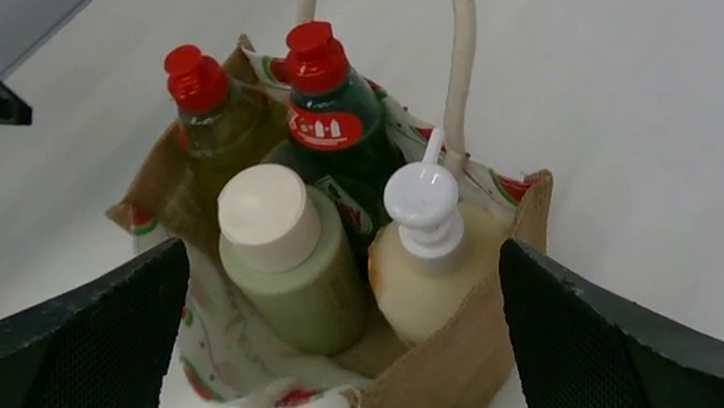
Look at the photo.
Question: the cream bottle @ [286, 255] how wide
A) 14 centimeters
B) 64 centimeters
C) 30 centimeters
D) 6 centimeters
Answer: D

